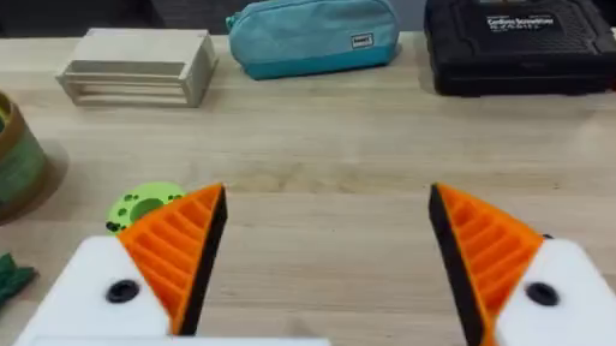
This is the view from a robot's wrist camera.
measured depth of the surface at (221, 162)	0.54 meters.
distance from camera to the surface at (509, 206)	0.47 meters.
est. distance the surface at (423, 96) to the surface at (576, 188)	0.22 meters.
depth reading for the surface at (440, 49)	0.56 meters.
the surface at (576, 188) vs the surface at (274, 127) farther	The surface at (274, 127).
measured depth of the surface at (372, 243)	0.46 meters.
